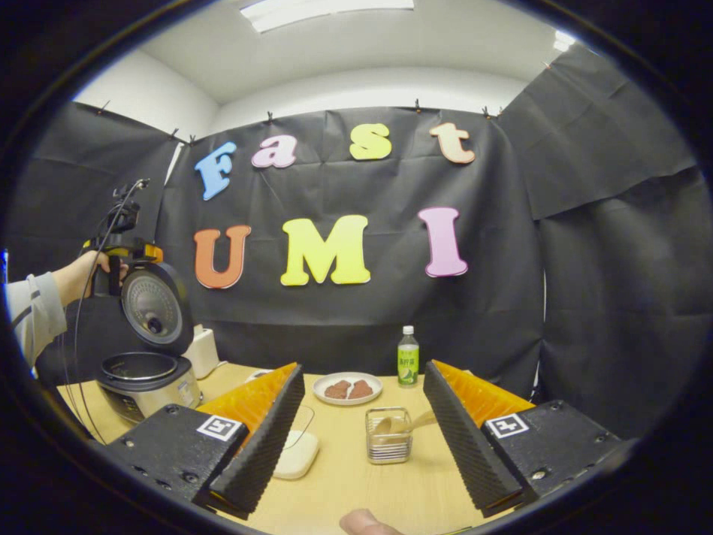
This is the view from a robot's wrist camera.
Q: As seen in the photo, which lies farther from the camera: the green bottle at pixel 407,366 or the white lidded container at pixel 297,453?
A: The green bottle.
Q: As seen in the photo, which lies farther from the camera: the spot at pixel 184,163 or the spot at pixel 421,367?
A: The spot at pixel 184,163.
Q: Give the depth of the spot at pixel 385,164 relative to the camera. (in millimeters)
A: Approximately 928 mm.
